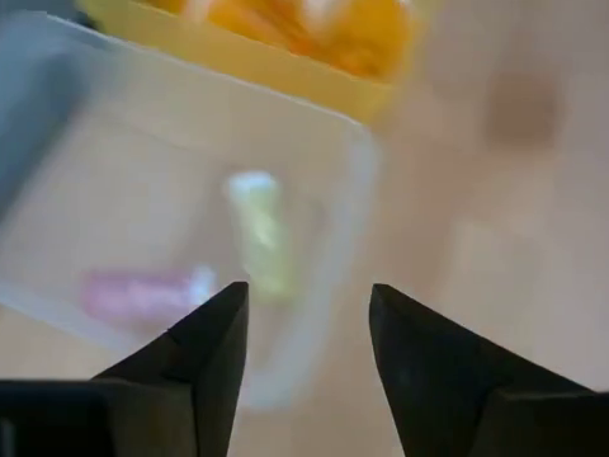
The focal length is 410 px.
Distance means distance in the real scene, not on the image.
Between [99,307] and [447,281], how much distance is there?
186 millimetres

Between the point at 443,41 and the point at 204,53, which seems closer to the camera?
the point at 204,53

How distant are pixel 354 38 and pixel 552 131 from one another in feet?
0.483

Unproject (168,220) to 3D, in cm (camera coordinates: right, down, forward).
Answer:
(-7.8, -0.5, 22.8)

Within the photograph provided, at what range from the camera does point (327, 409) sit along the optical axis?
0.652 ft

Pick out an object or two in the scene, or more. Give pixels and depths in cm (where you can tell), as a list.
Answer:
- clear bin (15, 178)
- yellow-green bottle (260, 235): 23.0 cm
- pink bottle (138, 295): 21.0 cm

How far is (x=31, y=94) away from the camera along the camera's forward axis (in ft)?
0.666

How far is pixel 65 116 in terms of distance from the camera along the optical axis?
231 millimetres

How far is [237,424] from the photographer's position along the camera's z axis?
0.629 feet

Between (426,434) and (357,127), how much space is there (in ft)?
0.448

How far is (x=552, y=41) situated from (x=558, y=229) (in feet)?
0.505

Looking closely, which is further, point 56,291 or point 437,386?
point 56,291

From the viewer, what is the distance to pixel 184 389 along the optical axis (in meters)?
0.054

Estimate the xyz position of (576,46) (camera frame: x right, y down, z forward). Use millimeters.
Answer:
(197, -133, 313)

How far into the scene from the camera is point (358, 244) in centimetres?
23.5

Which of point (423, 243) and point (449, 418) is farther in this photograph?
point (423, 243)

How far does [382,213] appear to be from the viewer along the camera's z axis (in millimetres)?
244

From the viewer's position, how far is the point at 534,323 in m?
0.227
